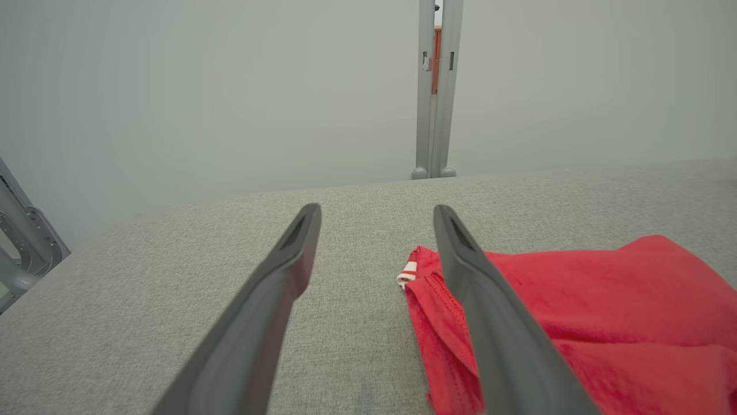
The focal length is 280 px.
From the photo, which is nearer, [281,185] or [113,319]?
[113,319]

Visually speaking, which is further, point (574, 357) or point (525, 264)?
point (525, 264)

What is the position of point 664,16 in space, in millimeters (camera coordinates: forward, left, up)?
(549, -619, 383)

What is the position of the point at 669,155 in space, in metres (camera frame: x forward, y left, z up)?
(0.719, -0.802, 0.114)

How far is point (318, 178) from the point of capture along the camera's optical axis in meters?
0.711

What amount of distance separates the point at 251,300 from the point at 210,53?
0.650m

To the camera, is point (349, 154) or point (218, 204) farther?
point (349, 154)

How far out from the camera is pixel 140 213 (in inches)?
14.96

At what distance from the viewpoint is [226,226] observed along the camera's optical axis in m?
0.316

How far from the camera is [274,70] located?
0.579 metres

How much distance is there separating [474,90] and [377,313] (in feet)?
1.866

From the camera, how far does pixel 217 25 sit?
53.1 cm

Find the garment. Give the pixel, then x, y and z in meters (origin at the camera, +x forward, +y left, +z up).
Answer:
(604,305), at (0.150, -0.129, -0.059)

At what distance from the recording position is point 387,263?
24.2 centimetres

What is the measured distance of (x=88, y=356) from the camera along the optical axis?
0.615 feet

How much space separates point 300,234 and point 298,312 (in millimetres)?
140

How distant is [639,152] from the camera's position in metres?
0.711

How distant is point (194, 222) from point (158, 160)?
1.495ft
